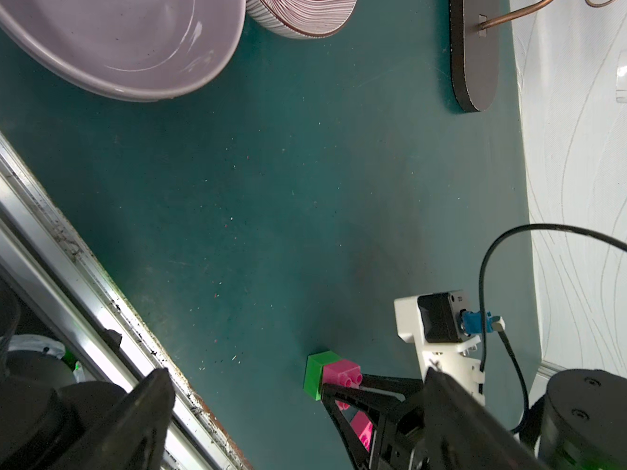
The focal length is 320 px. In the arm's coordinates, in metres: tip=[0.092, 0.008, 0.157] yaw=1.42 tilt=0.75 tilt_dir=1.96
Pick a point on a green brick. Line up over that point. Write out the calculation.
Green brick: pixel (318, 373)
Where the gripper would land: (158, 270)
Gap right in the image ≈ 0.131 m
Gap up in the image ≈ -0.114 m
Image right, in the arm's axes = (cos(yaw), sin(yaw)) = (cos(1.42), sin(1.42)) = (0.150, 0.989)
Image up, in the arm's axes = (-sin(yaw), cos(yaw)) = (-0.989, 0.150)
Move = gap right × image right + gap up × image up = 0.131 × (0.150, 0.989) + (-0.114) × (-0.989, 0.150) = (0.132, 0.112) m
Target = tip + move = (0.092, 0.008) + (0.132, 0.112) = (0.224, 0.120) m
Distance to move = √(0.132² + 0.112²) = 0.173 m
Lined up before moving (within 0.02 m)? 0.173 ≥ 0.02, so no
